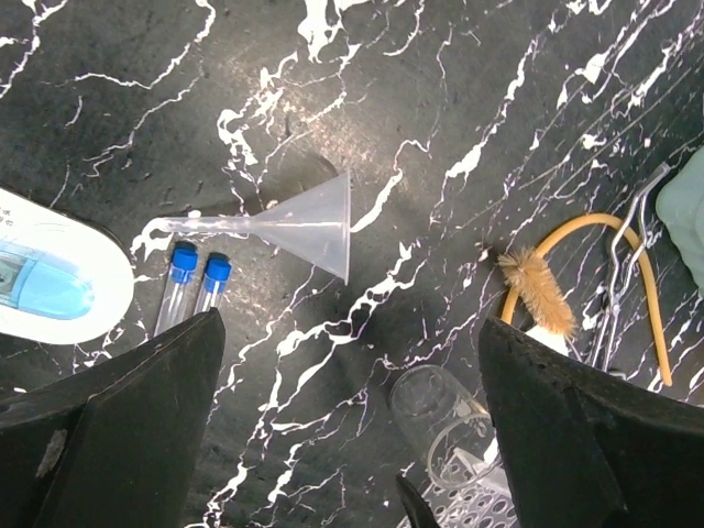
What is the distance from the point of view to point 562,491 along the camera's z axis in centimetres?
9.0

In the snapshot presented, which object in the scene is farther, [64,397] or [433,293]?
[433,293]

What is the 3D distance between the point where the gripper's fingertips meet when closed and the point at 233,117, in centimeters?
15.3

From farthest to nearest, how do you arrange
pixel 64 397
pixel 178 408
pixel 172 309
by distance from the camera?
pixel 172 309 > pixel 178 408 > pixel 64 397

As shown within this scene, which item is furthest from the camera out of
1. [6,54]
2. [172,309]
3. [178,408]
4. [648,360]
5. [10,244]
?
[648,360]

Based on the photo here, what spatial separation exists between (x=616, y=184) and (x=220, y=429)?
33.4cm

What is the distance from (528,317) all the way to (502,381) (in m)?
0.262

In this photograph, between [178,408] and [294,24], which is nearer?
[178,408]

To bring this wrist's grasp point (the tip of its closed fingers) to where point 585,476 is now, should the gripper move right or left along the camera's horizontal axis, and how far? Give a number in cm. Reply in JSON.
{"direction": "right", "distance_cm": 4.2}

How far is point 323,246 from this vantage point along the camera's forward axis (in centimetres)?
27.2

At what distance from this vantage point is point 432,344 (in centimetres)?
34.7

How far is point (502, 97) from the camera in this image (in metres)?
0.299

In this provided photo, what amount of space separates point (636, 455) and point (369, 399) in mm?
288

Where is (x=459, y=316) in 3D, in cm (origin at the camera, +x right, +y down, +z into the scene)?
(7.8, 3.8, 34.5)

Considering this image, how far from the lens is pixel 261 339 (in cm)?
30.0

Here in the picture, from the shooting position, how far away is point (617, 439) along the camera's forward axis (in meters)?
0.072

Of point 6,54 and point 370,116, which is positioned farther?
point 370,116

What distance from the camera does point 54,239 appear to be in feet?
0.780

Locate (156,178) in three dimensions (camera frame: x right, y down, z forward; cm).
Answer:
(-10.2, -4.5, 24.9)

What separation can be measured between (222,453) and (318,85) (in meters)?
0.243

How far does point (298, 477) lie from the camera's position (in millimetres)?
347

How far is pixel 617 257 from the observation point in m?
0.380

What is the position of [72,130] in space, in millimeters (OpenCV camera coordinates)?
(-135, -65, 229)

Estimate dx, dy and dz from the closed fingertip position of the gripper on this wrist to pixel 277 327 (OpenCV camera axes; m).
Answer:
(-0.045, 0.021, 0.152)

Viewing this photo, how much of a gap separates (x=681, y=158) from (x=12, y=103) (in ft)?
1.444

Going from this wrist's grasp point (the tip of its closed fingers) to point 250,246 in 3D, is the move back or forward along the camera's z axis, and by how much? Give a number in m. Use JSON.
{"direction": "forward", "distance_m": 0.129}

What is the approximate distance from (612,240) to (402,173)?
0.608 feet
